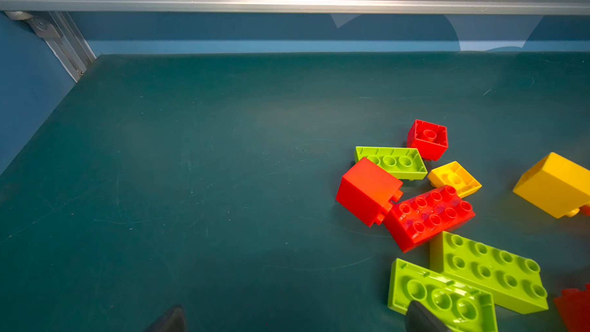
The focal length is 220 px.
> Against the green brick near <505, 274>, is the hollow-side-up green lego near <399, 161> nearer to or farther from the camera? Reply closer or farther.
Farther.
> Relative to the green brick near <505, 274>, tell me if the hollow-side-up green lego near <399, 161> is right or left in the image.
Left.
> Based on the image, should the gripper go left or right to retreat from the red lego near <369, 187>?
Left.
> The hollow-side-up green lego near <399, 161> stays where it is. Does the green brick near <505, 274> need to move up or down in the image to get there?
Up.
